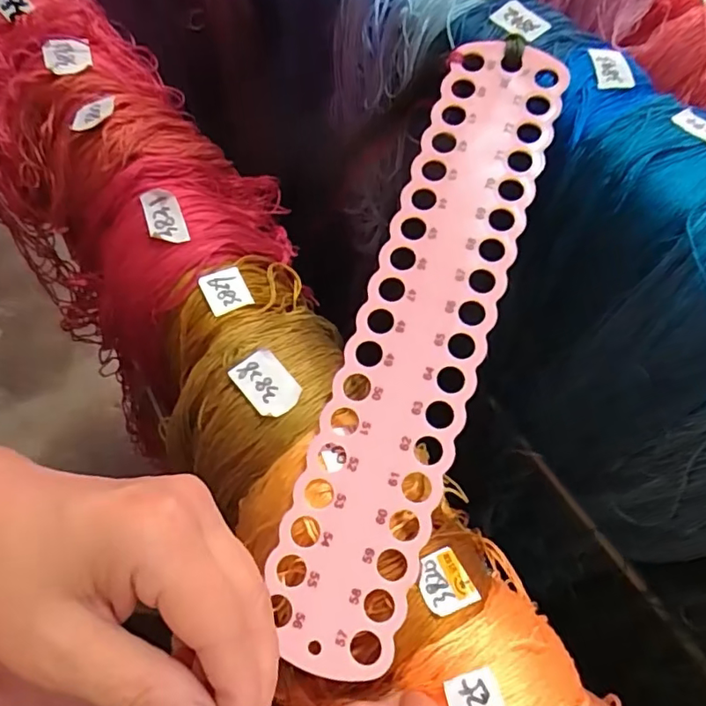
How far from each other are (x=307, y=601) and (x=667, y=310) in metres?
0.196

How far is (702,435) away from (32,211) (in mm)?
410

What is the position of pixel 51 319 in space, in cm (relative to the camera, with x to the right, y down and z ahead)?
(-79.5, -8.7, 144.7)

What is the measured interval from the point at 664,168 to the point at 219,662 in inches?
10.01

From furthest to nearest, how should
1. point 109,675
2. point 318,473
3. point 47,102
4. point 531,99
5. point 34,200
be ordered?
point 34,200, point 47,102, point 531,99, point 318,473, point 109,675

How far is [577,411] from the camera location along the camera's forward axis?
322 millimetres

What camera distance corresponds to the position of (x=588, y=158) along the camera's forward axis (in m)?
0.252

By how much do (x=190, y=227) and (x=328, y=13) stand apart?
7.64 inches

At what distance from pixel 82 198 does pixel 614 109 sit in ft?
0.904

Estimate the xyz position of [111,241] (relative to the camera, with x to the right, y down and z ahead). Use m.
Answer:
(-0.124, -0.057, 0.281)

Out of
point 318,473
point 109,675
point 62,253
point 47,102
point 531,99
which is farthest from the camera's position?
point 62,253

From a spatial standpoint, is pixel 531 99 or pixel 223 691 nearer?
pixel 223 691

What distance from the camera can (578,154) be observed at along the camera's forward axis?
25.5cm

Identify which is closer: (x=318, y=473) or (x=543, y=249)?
(x=318, y=473)

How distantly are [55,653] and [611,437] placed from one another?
27.9 centimetres

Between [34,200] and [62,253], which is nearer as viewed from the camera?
[34,200]

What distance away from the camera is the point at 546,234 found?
275 millimetres

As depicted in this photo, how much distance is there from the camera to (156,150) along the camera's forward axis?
299 mm

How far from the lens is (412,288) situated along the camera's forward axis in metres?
0.247

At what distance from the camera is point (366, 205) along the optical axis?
0.417 metres

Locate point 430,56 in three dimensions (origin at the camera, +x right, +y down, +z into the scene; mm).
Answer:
(44, -166, 308)

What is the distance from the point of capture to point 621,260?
9.94 inches

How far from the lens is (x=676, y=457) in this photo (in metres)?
0.270
